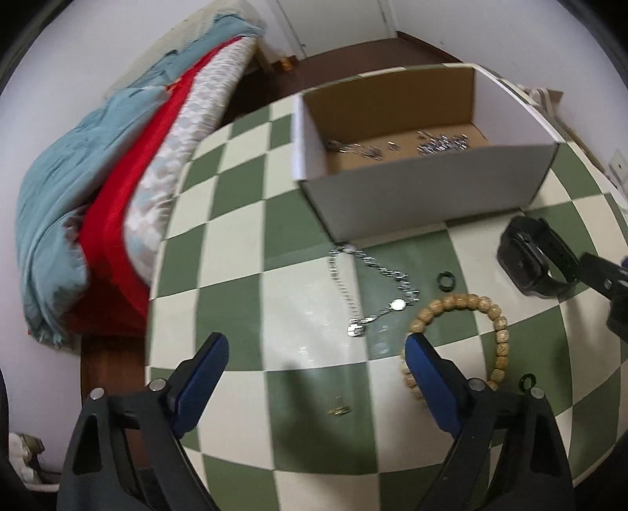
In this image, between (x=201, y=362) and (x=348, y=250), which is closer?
(x=201, y=362)

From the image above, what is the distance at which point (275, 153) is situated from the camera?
26.2 centimetres

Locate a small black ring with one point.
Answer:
(446,281)

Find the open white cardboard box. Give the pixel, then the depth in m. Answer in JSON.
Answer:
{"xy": [424, 204], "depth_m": 0.143}

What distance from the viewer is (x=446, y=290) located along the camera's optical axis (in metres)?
0.142

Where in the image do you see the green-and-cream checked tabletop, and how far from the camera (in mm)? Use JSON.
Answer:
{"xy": [236, 252], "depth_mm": 219}

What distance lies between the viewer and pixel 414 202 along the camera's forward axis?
0.141 m

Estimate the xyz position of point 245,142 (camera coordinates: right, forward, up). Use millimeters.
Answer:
(-101, 300, 178)

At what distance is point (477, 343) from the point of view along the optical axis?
12.3 cm

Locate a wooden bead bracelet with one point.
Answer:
(471,311)

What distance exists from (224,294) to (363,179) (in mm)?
152

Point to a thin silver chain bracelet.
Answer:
(365, 291)

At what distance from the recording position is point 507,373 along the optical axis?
107mm

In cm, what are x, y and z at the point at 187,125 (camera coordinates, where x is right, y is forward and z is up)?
(-30.9, 44.5, 33.9)

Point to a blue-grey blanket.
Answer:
(79, 169)

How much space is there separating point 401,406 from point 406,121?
0.808ft

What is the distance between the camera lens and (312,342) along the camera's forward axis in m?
0.161

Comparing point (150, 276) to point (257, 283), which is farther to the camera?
point (150, 276)

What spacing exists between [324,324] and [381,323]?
0.040 m

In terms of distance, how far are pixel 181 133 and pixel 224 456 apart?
0.593m

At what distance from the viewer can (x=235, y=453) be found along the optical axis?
14.1cm

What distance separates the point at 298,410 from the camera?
144 mm

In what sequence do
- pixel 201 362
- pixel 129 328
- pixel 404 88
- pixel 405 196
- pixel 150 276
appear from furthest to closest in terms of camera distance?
1. pixel 129 328
2. pixel 150 276
3. pixel 404 88
4. pixel 405 196
5. pixel 201 362
